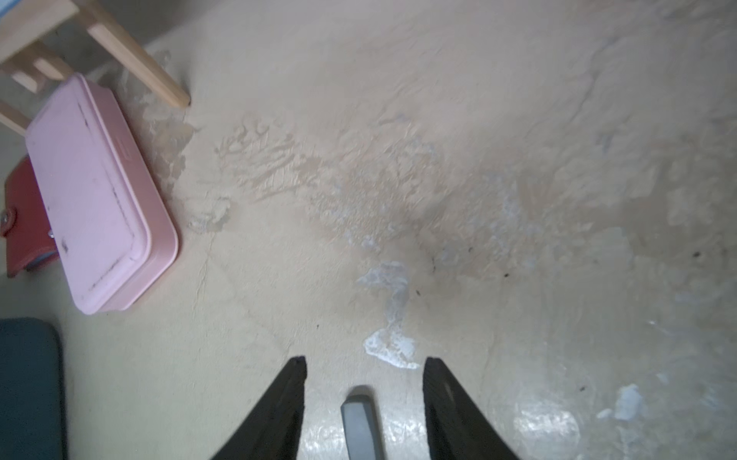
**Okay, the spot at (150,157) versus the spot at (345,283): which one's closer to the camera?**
spot at (345,283)

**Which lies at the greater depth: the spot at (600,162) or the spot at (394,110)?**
spot at (394,110)

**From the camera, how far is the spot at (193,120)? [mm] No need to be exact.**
228

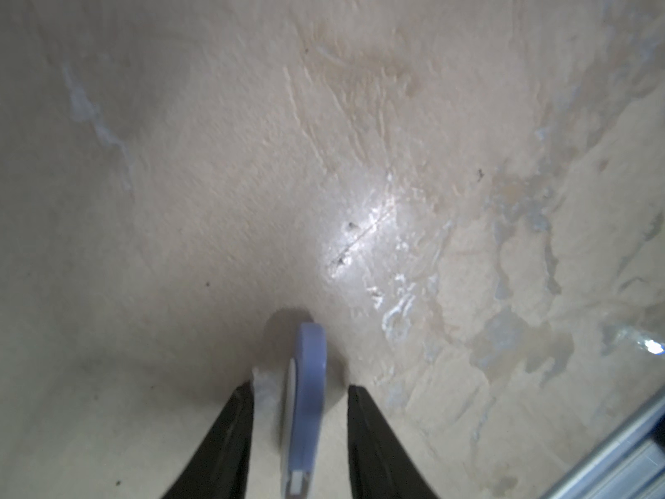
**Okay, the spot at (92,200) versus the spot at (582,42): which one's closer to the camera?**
spot at (92,200)

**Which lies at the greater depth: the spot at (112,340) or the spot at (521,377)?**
spot at (521,377)

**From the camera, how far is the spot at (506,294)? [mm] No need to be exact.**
108

